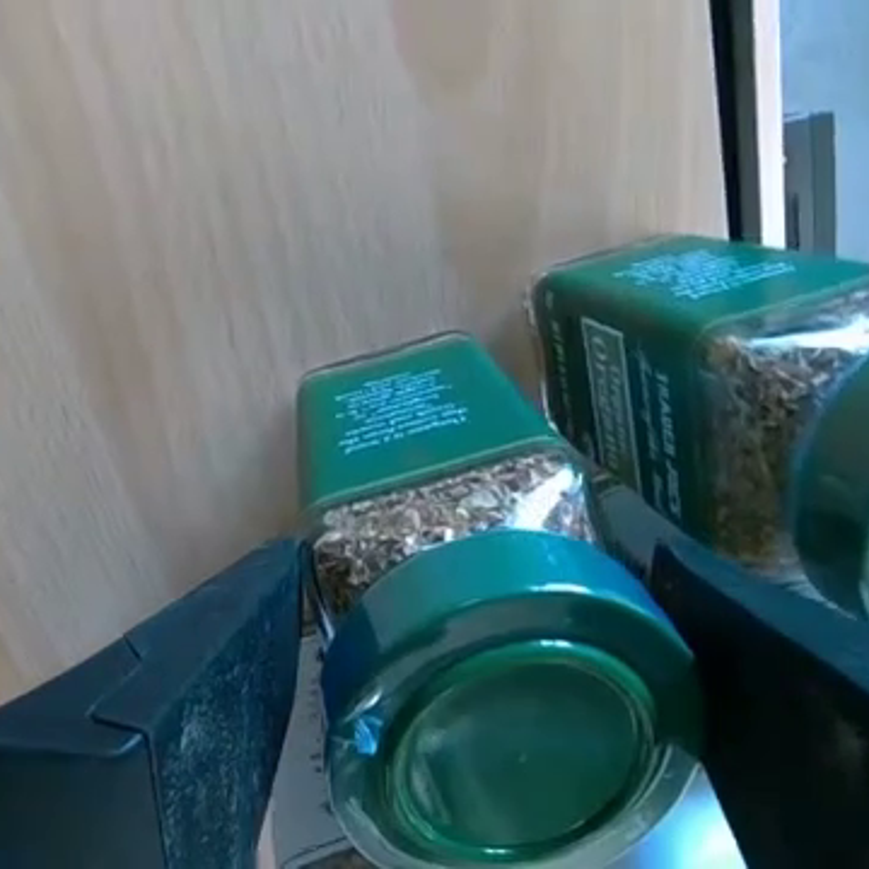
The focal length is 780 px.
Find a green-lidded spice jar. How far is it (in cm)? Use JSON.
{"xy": [508, 677], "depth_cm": 8.0}
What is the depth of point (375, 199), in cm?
16.8
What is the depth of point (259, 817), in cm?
8.5
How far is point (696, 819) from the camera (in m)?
0.11
